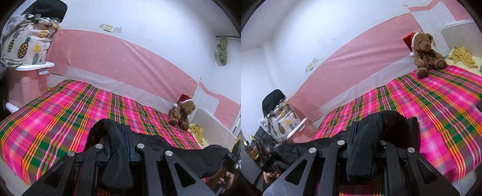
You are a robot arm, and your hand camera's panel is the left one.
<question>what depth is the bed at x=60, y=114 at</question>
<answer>15.9 in</answer>
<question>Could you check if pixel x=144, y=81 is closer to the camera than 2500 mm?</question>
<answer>yep</answer>
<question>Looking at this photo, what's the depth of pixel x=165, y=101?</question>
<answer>43.6 in</answer>
